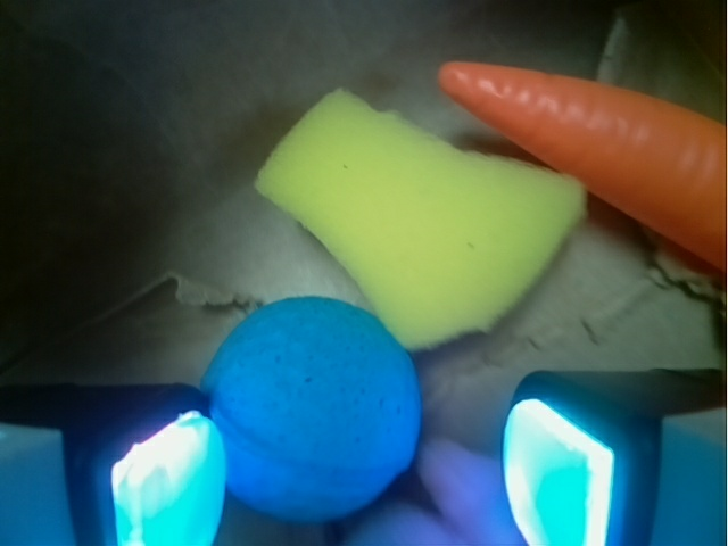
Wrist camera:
- Please estimate how far the orange carrot at pixel (603, 137) lies from the spot at pixel (531, 322).
- 4.4 centimeters.
- Find the distance between the orange carrot at pixel (603, 137) and the camera.
- 6.9 centimeters.
- Report the depth value at the spot at pixel (360, 152).
- 7.3 centimeters.
- If I'm looking through this camera, how far away is the yellow sponge wedge at pixel (421, 234)?
- 7.1 centimeters.
- Is the spot at pixel (588, 284) nearer than 6 centimeters to the camera or not? Return a boolean.
- False
